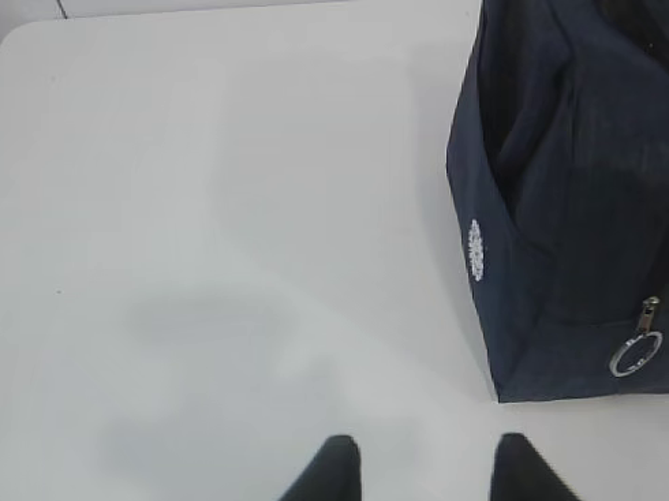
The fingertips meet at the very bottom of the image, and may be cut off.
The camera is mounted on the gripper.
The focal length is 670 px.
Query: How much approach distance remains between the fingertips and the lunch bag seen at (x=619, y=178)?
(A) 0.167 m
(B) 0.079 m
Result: A
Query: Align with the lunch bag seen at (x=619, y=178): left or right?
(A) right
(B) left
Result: A
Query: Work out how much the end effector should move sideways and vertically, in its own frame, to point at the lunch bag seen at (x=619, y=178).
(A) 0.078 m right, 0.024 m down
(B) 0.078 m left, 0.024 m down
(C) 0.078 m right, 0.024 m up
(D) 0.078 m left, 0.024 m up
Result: C
